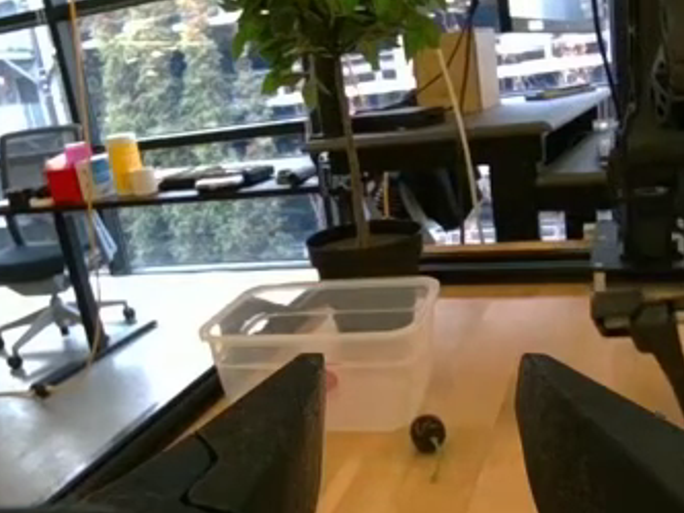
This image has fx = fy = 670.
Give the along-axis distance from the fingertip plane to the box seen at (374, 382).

12.7 inches more.

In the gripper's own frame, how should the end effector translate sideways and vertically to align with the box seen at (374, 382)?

Move 0.2 inches to the left and 7.2 inches down.

